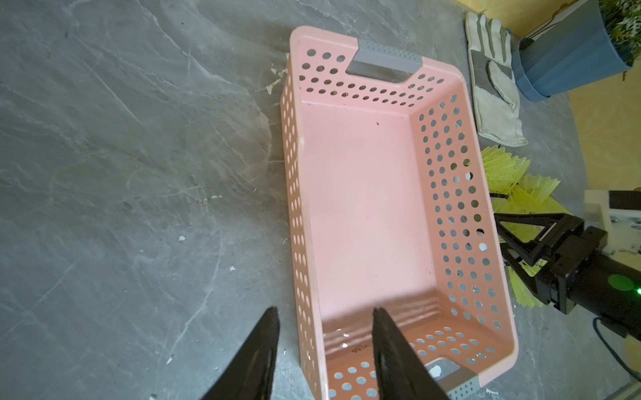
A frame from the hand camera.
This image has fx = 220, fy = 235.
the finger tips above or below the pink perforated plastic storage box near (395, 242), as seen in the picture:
below
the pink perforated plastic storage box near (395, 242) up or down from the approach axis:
down
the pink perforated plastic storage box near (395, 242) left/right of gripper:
right
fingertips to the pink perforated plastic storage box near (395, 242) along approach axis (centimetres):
16.3
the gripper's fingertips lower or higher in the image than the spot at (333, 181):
lower
